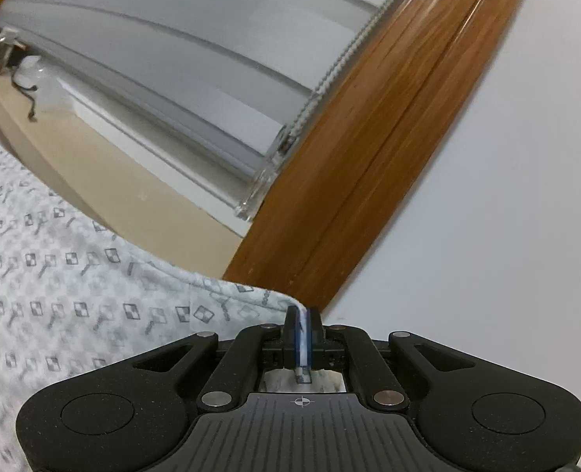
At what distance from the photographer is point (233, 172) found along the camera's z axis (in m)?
0.26

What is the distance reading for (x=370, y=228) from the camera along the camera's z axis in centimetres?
16.2

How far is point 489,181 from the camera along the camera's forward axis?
0.493 feet

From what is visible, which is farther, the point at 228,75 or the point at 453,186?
the point at 228,75

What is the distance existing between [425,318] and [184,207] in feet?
0.83

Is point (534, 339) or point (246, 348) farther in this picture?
point (534, 339)

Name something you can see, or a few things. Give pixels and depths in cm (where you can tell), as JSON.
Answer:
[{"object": "white wall", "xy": [513, 217], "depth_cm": 14.9}, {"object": "garment", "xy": [62, 280]}]

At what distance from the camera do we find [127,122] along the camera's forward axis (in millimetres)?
304

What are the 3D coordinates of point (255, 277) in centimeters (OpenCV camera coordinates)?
(-2.2, 2.6, 18.1)

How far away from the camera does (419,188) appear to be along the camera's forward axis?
0.523 feet

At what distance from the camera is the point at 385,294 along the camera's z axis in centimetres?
17.4

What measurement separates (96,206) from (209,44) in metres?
0.20

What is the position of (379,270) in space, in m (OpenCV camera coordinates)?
(0.054, 0.021, 0.172)

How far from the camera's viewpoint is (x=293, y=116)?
0.814 ft

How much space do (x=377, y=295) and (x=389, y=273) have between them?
0.052 feet

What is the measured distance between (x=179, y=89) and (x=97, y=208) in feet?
0.50

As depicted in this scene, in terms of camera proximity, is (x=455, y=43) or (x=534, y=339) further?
(x=534, y=339)

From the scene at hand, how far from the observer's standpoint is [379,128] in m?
0.15
